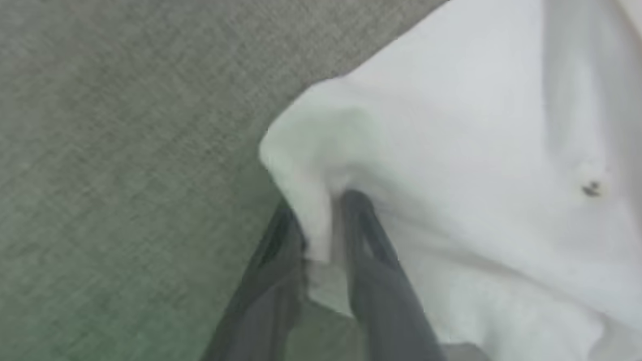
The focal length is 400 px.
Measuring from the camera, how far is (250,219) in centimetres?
8.1

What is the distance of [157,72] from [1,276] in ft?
0.159

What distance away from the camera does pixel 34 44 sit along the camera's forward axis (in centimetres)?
7.1

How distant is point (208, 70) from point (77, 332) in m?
0.057

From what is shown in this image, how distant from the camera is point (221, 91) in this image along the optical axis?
0.077m

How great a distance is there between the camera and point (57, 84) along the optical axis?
0.237ft

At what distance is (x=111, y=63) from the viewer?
0.073 meters

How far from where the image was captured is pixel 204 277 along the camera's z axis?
8.0 centimetres

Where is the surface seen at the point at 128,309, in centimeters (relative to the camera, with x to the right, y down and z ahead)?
(-3.7, 2.5, 7.9)

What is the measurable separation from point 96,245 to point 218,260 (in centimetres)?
2.2

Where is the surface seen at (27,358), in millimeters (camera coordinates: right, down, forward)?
(-58, 35, 79)

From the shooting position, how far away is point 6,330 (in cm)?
7.7

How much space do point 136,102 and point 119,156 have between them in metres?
0.010

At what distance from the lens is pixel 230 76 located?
7.7 centimetres

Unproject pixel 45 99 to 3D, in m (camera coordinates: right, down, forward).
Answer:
(-0.049, -0.014, 0.072)

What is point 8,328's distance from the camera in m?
0.077

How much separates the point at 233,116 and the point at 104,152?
2.4 centimetres

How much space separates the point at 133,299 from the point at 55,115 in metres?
0.037
